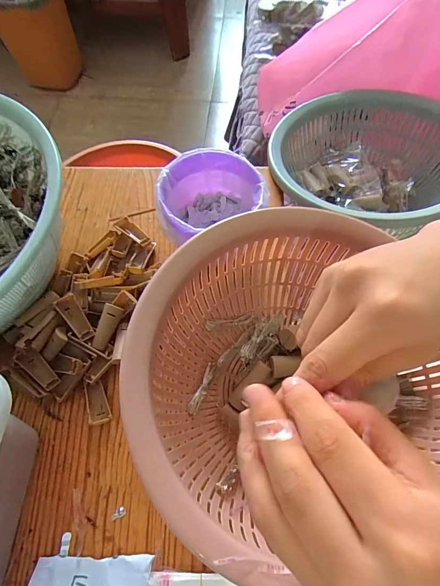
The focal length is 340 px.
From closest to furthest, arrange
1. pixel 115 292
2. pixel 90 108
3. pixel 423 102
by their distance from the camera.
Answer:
pixel 115 292, pixel 423 102, pixel 90 108

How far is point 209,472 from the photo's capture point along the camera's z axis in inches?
10.73

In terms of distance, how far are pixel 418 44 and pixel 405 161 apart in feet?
0.491

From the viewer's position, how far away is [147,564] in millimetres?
280

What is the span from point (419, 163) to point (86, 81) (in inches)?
54.89

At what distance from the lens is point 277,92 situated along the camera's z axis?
634mm

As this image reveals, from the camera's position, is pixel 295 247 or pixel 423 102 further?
pixel 423 102

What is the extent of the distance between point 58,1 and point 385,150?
4.551 feet

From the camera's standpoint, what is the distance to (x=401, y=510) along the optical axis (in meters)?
0.093

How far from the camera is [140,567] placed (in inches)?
10.96

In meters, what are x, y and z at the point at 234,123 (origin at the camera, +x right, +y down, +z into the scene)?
(0.035, -0.375, 0.813)

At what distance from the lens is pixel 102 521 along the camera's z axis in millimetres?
300

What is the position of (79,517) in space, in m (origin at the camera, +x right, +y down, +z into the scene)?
(-0.130, 0.209, 0.303)

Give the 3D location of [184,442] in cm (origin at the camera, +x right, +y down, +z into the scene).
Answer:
(-2.9, 12.6, 27.5)

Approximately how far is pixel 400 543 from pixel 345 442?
0.103ft

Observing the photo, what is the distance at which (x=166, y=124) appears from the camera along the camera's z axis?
1335 millimetres

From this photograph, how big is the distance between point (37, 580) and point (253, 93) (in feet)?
2.745

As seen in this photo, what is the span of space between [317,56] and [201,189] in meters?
0.348

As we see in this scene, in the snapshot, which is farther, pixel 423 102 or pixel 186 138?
pixel 186 138

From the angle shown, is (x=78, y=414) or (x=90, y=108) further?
(x=90, y=108)

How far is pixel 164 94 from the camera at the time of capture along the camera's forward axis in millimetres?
1366

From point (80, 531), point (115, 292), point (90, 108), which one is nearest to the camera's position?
point (80, 531)

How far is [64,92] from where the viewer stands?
1385 millimetres
